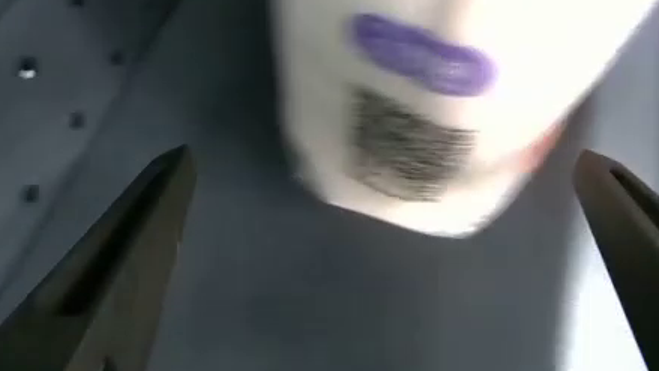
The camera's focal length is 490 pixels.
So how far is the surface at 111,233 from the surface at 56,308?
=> 1.9 cm.
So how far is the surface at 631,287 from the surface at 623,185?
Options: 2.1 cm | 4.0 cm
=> 2.1 cm
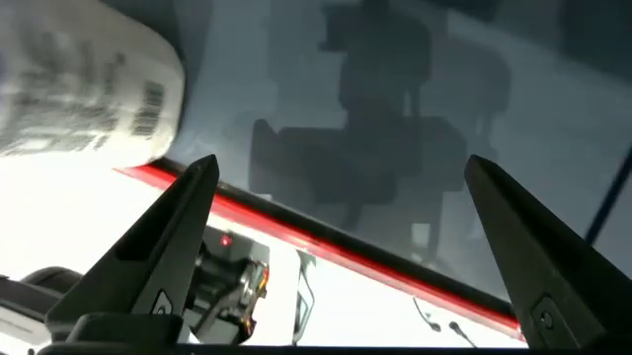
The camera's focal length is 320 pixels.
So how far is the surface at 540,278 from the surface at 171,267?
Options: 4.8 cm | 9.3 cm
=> 9.3 cm
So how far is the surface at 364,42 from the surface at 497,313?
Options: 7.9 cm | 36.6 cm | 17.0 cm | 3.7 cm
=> 17.0 cm
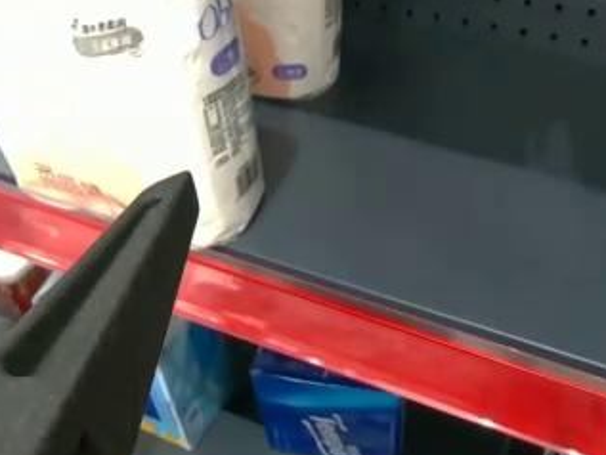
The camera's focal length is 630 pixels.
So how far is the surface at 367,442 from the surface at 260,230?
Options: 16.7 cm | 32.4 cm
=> 32.4 cm
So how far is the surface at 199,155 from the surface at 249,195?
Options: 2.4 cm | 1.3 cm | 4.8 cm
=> 4.8 cm
